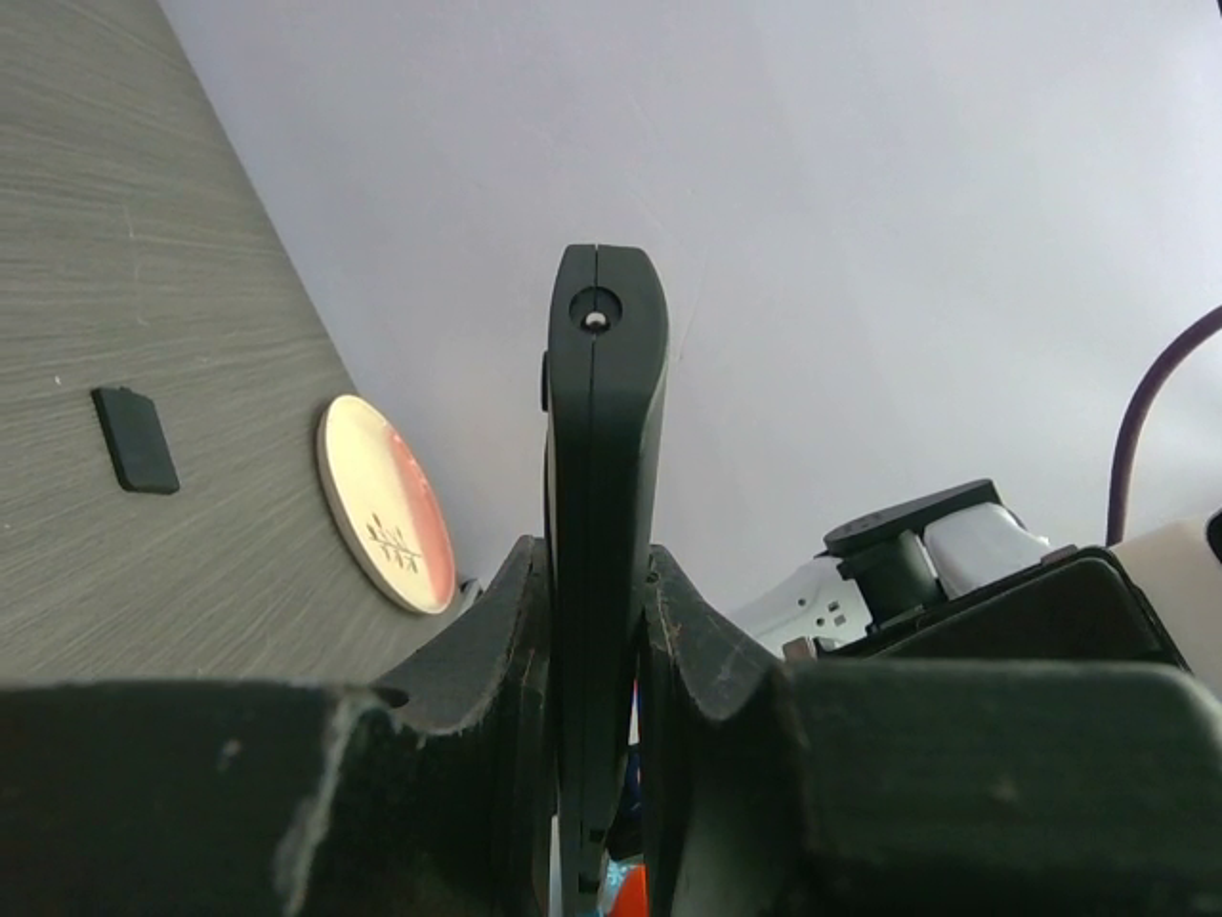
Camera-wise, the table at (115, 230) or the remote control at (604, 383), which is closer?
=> The remote control
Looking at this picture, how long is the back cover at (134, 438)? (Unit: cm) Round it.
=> 6 cm
